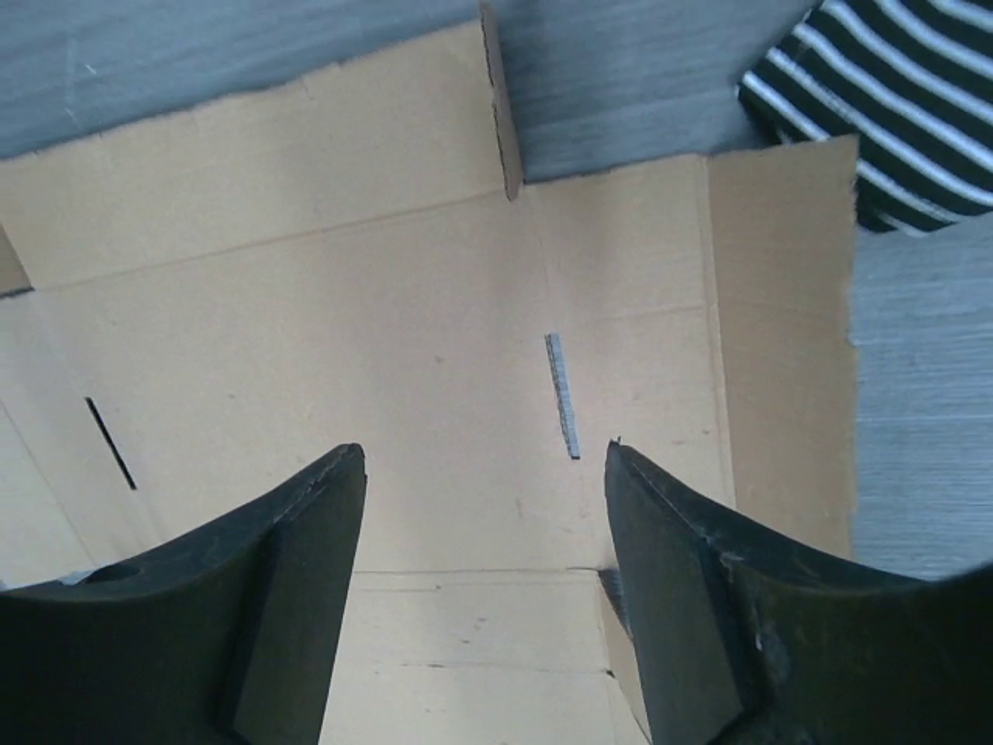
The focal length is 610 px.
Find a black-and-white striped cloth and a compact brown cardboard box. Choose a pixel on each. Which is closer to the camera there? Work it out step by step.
Black-and-white striped cloth: at (894, 73), depth ≈ 18.5 cm
Compact brown cardboard box: at (295, 270), depth ≈ 27.7 cm
Compare the depths: 18.5 < 27.7
Closer: black-and-white striped cloth
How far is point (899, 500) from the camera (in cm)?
24.6
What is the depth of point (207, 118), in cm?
26.2
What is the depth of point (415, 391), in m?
0.284
